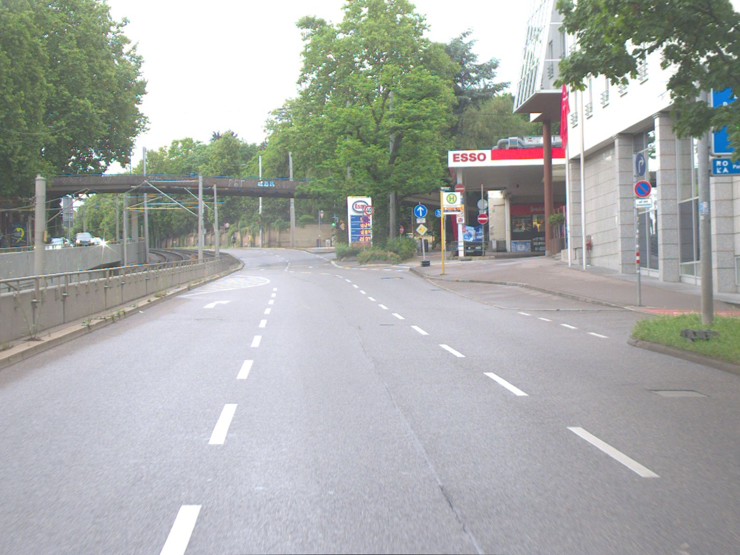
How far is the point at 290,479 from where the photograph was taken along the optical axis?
33.4 ft

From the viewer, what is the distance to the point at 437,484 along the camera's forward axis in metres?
10.1

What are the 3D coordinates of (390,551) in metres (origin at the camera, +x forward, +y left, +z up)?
(7.95, -0.10, -1.36)

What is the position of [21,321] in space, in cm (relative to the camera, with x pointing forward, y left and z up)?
(2319, 511, -64)

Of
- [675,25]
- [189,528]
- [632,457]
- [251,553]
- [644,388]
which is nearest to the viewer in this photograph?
[251,553]

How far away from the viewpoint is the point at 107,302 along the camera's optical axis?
1307 inches

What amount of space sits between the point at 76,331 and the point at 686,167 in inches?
1158

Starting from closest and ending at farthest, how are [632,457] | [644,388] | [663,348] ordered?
[632,457]
[644,388]
[663,348]

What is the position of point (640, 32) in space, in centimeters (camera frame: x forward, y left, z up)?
(2042, -348, 314)

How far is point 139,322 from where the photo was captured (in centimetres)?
2966

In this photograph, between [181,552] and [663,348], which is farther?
[663,348]

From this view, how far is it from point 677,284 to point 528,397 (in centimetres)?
3024

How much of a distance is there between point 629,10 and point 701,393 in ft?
19.1

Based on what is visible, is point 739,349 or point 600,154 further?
point 600,154

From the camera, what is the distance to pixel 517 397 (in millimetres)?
15812

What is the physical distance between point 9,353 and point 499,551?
1283 centimetres

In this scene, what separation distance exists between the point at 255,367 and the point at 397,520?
10.9m

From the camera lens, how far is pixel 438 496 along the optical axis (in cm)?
969

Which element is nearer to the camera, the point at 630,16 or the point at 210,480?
the point at 210,480

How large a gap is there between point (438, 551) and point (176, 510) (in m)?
1.93

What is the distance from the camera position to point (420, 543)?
810 centimetres

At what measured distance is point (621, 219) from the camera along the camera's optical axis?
61.0 m

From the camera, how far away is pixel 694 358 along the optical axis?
2101cm
